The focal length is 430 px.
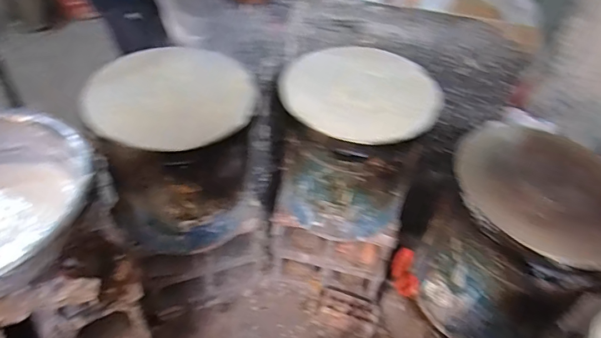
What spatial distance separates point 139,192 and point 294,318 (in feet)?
2.17

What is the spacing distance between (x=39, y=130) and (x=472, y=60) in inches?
42.65

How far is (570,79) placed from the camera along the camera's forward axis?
1093mm

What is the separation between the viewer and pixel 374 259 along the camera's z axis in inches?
48.63

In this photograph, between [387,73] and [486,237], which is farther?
[387,73]

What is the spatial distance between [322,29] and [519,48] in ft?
1.74

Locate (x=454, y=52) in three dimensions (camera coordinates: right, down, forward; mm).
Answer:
(422, -319, 1187)

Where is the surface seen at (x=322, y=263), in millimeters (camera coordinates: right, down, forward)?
(66, 284, 1309)

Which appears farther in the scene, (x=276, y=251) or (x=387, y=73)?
(x=276, y=251)

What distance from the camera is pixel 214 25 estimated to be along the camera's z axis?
114.9cm

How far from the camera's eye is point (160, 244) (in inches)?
40.00

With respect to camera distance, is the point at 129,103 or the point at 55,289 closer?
the point at 55,289

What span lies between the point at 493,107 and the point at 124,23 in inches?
44.58

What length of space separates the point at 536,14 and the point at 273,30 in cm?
77.5

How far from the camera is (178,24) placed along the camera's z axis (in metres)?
1.12

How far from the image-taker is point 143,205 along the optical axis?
0.93 meters

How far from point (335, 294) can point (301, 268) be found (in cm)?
14.1

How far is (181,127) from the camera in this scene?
842 mm

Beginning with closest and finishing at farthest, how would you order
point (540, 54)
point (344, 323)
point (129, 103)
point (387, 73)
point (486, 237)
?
point (486, 237)
point (129, 103)
point (387, 73)
point (540, 54)
point (344, 323)

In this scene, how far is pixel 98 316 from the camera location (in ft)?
3.04

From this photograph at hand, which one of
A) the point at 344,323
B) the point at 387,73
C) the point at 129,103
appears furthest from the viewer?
the point at 344,323

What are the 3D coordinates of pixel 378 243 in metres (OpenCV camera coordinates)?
(0.204, 0.194, 1.135)

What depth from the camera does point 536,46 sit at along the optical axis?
1.14 metres
